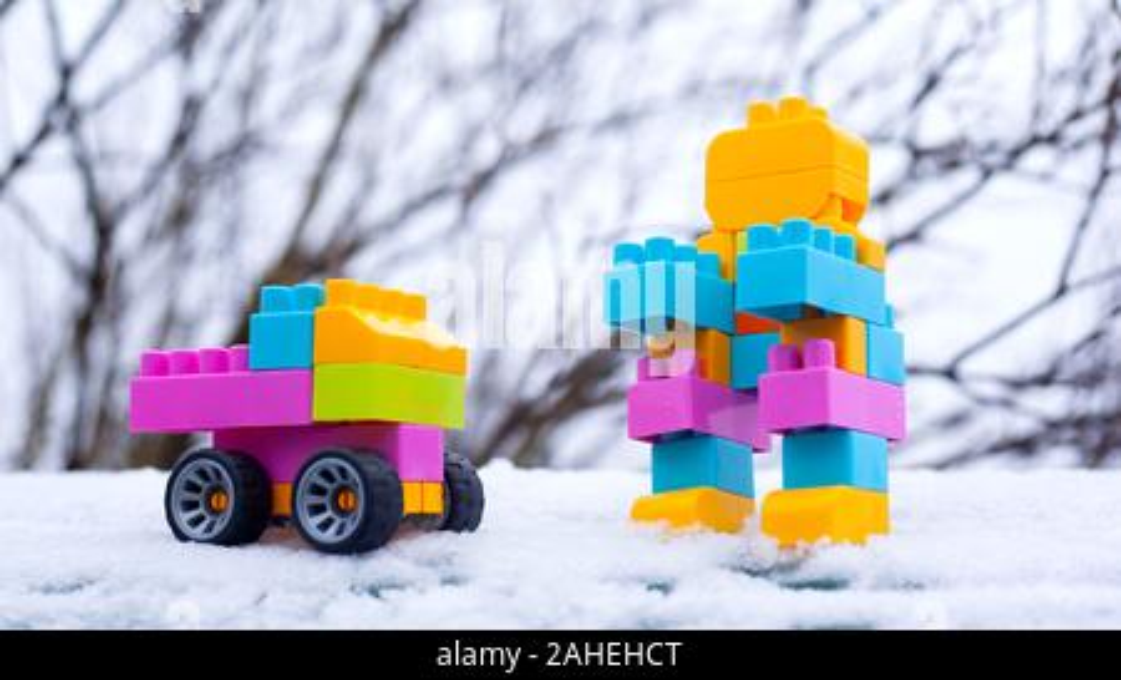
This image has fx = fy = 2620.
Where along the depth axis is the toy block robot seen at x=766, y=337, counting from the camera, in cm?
119
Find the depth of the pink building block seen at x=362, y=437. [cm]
117
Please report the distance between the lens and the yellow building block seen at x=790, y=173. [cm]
119
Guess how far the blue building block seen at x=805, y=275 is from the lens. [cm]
112
